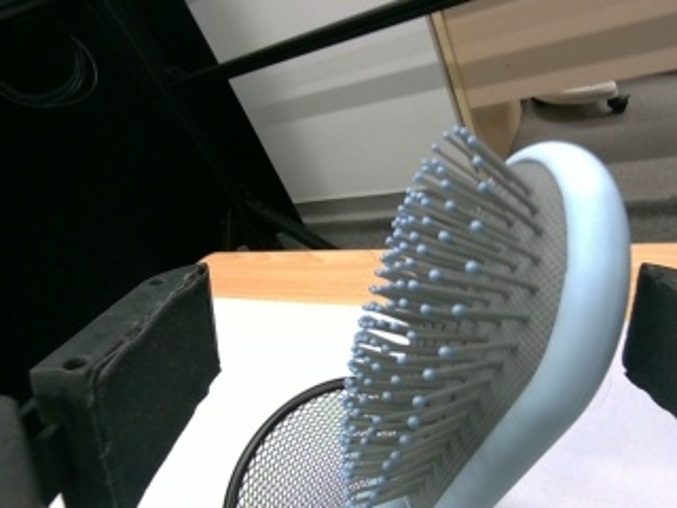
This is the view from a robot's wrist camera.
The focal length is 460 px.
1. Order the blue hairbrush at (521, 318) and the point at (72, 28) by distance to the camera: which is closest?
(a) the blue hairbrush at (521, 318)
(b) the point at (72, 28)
(a)
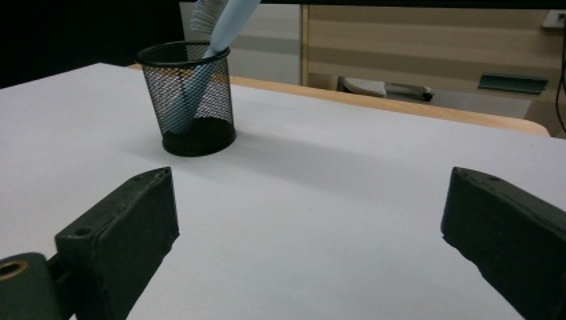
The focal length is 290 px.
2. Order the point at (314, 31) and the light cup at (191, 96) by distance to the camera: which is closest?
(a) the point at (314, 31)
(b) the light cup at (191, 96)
(b)
